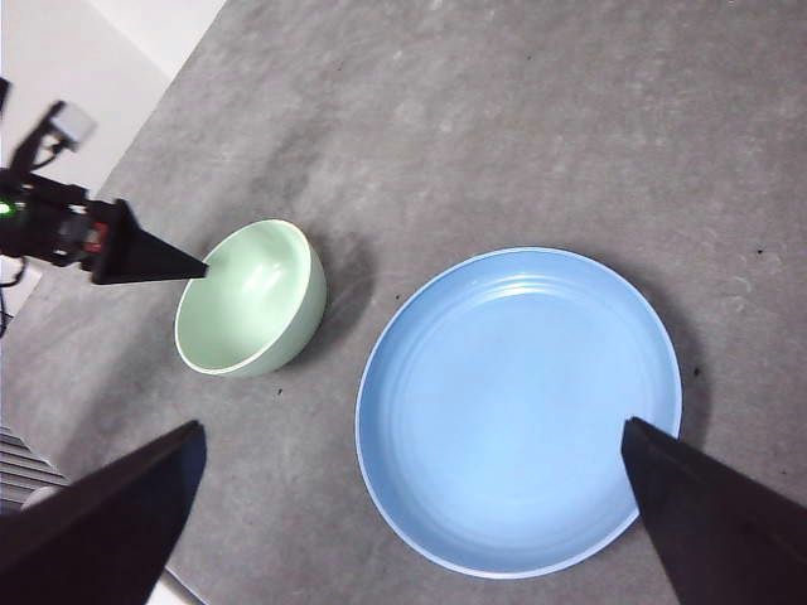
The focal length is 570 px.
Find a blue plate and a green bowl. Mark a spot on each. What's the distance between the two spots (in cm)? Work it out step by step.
Blue plate: at (508, 372), depth ≈ 36.9 cm
Green bowl: at (250, 315), depth ≈ 50.8 cm
Gap across the image ≈ 21.0 cm
Depth gap = 50.8 - 36.9 = 13.9 cm
Straight-line distance = √(gap across the image² + depth gap²) = √(21.0² + 13.9²) = 25.2 cm
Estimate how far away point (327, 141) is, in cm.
58.2
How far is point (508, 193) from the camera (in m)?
0.437
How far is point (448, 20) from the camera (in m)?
0.574
